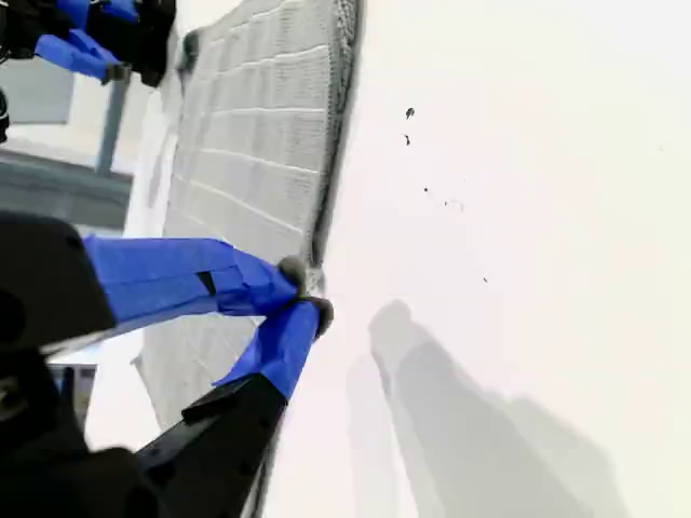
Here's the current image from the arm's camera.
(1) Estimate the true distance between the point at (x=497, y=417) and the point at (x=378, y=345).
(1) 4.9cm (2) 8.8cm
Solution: 1
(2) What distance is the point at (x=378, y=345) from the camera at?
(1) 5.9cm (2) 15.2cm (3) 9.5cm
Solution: 2
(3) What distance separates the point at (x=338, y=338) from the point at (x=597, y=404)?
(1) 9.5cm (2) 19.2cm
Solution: 1
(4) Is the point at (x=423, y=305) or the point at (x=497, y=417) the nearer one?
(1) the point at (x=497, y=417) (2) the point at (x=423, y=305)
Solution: 1
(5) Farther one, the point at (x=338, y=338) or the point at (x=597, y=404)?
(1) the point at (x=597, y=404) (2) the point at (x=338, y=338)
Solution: 2
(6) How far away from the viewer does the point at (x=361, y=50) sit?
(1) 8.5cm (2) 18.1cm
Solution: 2
